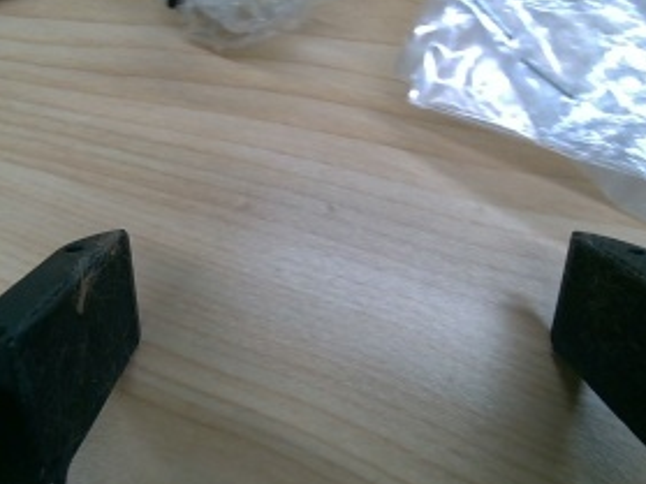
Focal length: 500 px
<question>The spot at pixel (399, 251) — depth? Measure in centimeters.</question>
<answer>roughly 11.0 cm</answer>
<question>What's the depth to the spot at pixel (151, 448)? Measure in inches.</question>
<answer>roughly 3.5 in</answer>
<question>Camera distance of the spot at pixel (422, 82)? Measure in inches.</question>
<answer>roughly 5.1 in</answer>
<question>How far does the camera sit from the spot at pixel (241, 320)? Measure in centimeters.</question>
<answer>roughly 10.1 cm</answer>
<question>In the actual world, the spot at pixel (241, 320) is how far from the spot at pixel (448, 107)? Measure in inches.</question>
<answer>roughly 2.8 in</answer>
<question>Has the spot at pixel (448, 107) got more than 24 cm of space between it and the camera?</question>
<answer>no</answer>
